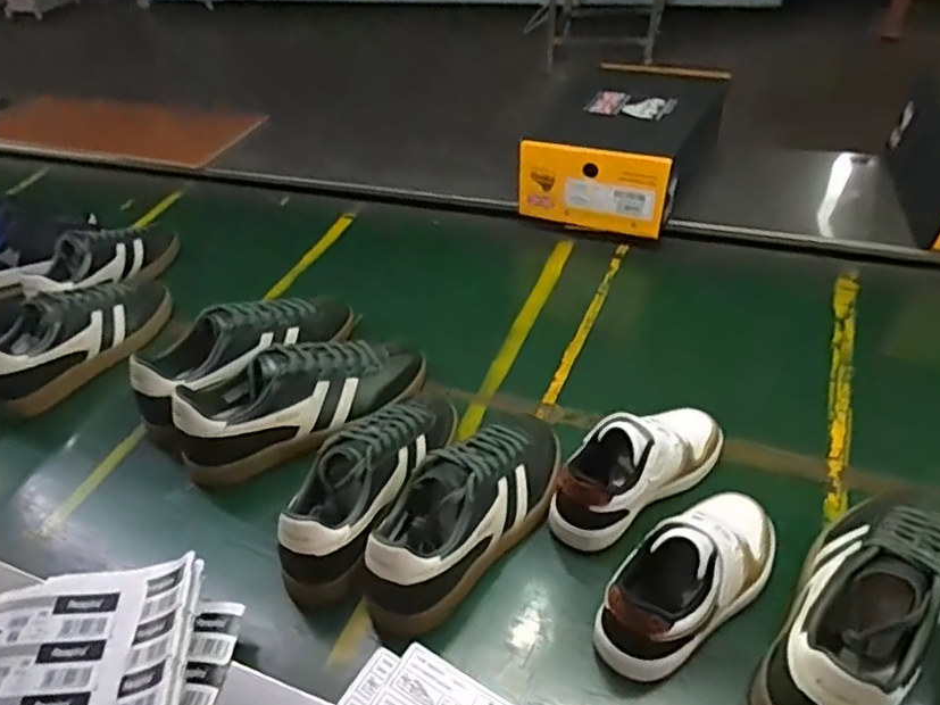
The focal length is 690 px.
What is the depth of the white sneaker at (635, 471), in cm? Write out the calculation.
Opposite edges: (550, 531), (712, 416)
Physical size parallel to the image plane ≈ 18.1 cm
Size in pixels = √((712 - 550)² + (531 - 416)²) = 199 px
Depth = focal length · physical size / size in pixels = 690 · 18.1 / 199 = 62.8 cm
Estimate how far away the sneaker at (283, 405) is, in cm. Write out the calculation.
Opposite edges: (179, 453), (419, 351)
Physical size parallel to the image plane ≈ 27.8 cm
Size in pixels = √((419 - 179)² + (453 - 351)²) = 261 px
Depth = focal length · physical size / size in pixels = 690 · 27.8 / 261 = 73.5 cm
